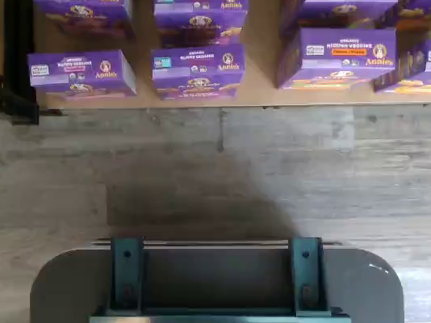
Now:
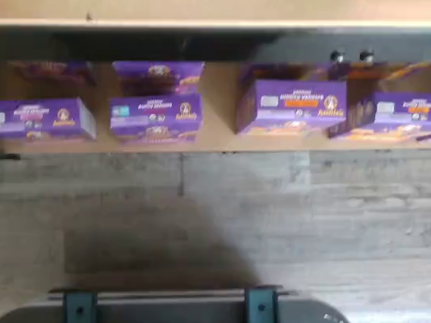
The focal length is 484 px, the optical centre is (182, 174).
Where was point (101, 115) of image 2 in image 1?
[140, 70]
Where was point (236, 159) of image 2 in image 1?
[277, 114]
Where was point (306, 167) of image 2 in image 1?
[349, 122]
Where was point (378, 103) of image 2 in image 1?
[429, 52]
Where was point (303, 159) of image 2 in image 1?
[347, 114]
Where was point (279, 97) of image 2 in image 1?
[326, 45]
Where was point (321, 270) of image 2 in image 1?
[362, 226]
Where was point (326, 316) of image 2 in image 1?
[371, 264]
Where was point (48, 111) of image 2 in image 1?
[90, 63]
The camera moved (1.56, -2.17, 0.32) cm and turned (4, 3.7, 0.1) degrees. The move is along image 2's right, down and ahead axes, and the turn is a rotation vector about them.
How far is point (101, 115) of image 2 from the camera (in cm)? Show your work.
Same point in image 1: (140, 70)
Lens distortion: small
With the camera's turn undone = (140, 70) rotated by (-4, -3.7, -0.1) degrees = (109, 104)
Shift in y = 104 - 115 = -11 px
Pixels from centre = 104 - 174 = -70 px
Depth = (focal length * move down - pixels from centre * move ahead) / shift = (484 * (-2.17) - (-70) * 0.32) / (-11) = (-1050.28 - (-22.4)) / (-11) = -1027.88 / (-11) = 93.4 cm
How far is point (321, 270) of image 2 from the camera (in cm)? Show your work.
Same point in image 1: (362, 226)
Lens distortion: small
With the camera's turn undone = (362, 226) rotated by (-4, -3.7, -0.1) degrees = (329, 259)
Shift in y = 259 - 270 = -11 px
Pixels from centre = 259 - 174 = 85 px
Depth = (focal length * move down - pixels from centre * move ahead) / shift = (484 * (-2.17) - 85 * 0.32) / (-11) = (-1050.28 - 27.2) / (-11) = -1077.48 / (-11) = 98.0 cm
